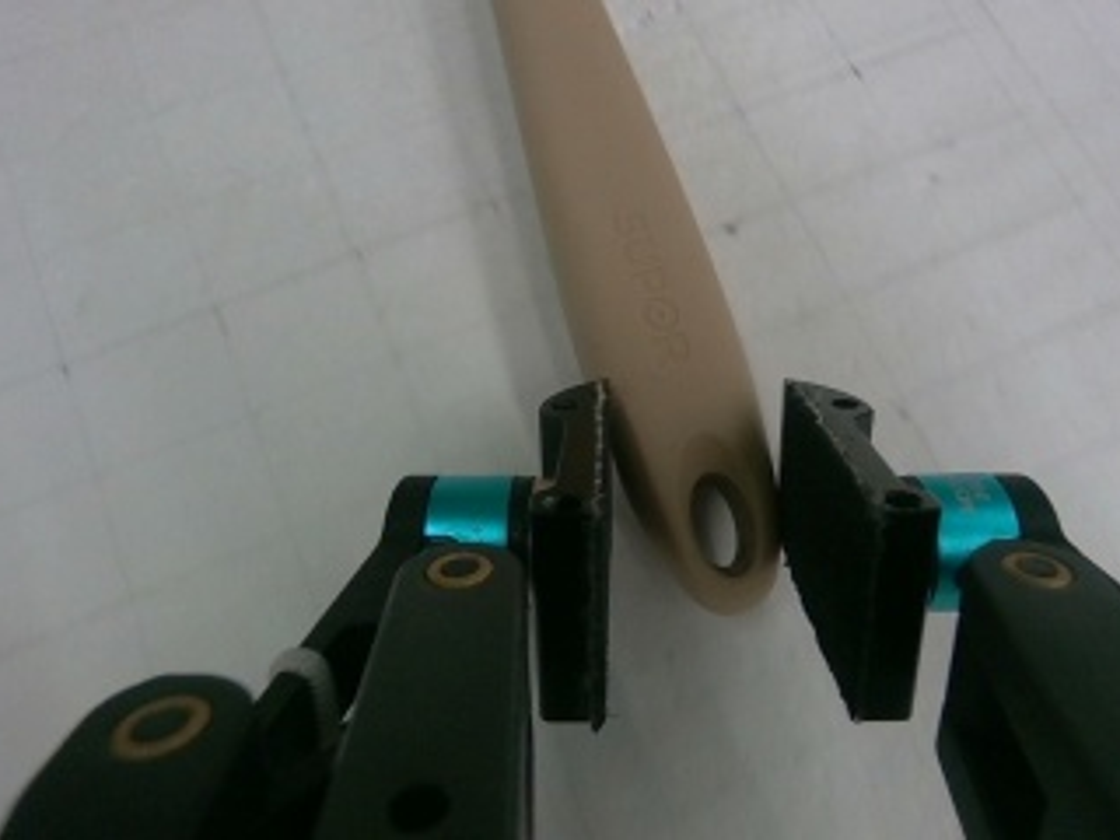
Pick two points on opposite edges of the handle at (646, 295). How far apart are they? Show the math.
Actual size ≈ 2.0 cm
Edges: (570, 322), (712, 272)
Apparent size = sqrt((712 - 570)^2 + (322 - 272)^2) = 151 px
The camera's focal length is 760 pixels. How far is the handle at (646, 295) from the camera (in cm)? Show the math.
Depth = focal length * actual size / apparent size = 760 * 2.0 / 151 = 10.1 cm
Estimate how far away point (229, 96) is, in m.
0.13
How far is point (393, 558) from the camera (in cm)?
7.4
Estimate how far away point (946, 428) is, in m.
0.12
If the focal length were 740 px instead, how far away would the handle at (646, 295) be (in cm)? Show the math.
Depth = focal length * actual size / apparent size = 740 * 2.0 / 151 = 9.8 cm
